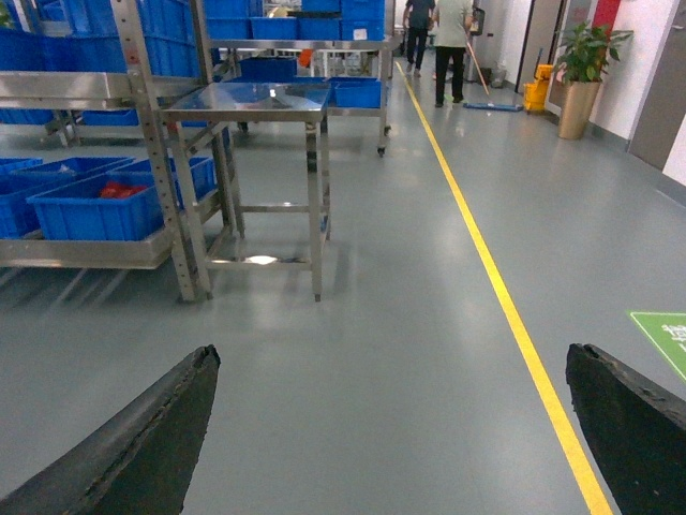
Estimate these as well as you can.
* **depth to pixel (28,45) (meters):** 1.6
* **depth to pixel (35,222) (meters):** 1.6
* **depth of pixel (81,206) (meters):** 1.5
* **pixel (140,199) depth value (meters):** 1.5
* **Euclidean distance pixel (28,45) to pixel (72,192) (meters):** 0.5
